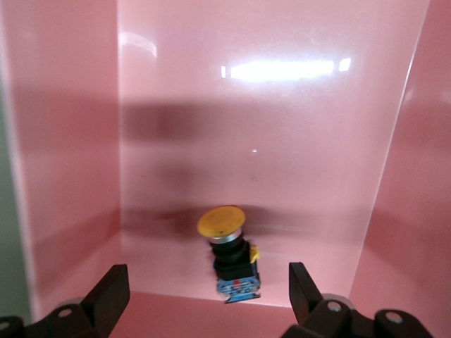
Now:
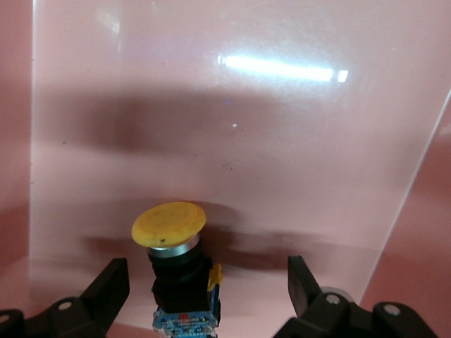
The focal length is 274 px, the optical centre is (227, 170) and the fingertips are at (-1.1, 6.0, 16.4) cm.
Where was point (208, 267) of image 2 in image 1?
[250, 248]
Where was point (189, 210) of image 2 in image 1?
[233, 211]
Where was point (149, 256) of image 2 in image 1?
[210, 243]
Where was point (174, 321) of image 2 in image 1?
[230, 286]
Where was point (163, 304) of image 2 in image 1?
[221, 275]
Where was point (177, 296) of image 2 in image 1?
[232, 267]
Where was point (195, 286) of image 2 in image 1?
[242, 260]
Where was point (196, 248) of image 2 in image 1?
[240, 236]
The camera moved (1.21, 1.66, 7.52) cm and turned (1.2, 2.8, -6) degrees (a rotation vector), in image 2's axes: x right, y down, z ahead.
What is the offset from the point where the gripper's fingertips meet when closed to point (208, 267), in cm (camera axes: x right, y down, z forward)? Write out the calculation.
Match in image 1: (250, 248)
Lens distortion: small
Without the rotation = (250, 248) rotated by (-1.2, -2.8, 6) degrees = (228, 255)
Shift in x = 228 − 208 = 20 px
Pixels from centre = 228 − 227 = 1 px
Depth = (focal length × move right − pixels from centre × move ahead) / shift = (274 × 1.21 − 1 × 7.52) / 20 = (331.54 − 7.52) / 20 = 324.02 / 20 = 16.2 cm
Right of the camera = (x − centre x) × depth / focal length = (208 − 227) × 16.2 / 274 = -1.1 cm
Down from the camera = (y − centre y) × depth / focal length = (267 − 170) × 16.2 / 274 = 5.7 cm
Offset = (right, down, depth) − fingertips = (-1.1, 5.7, 16.2) − (-1.1, 6.0, 16.4) = (0.0, -0.3, -0.2) cm
Is that point where the fingertips would close? yes
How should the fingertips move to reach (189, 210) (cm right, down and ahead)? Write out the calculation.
Match in image 1: (233, 211)
Lens distortion: small
Without the rotation = (233, 211) rotated by (-1.2, -2.8, 6) degrees = (215, 217)
Shift in x = 215 − 189 = 26 px
Pixels from centre = 215 − 227 = -12 px
Depth = (focal length × move right − pixels from centre × move ahead) / shift = (274 × 1.21 − (-12) × 7.52) / 26 = (331.54 − (-90.24)) / 26 = 421.78 / 26 = 16.2 cm
Right of the camera = (x − centre x) × depth / focal length = (189 − 227) × 16.2 / 274 = -2.2 cm
Down from the camera = (y − centre y) × depth / focal length = (210 − 170) × 16.2 / 274 = 2.4 cm
Offset = (right, down, depth) − fingertips = (-2.2, 2.4, 16.2) − (-1.1, 6.0, 16.4) = (-1.1, -3.6, -0.2) cm
Is that point where the fingertips would close? no
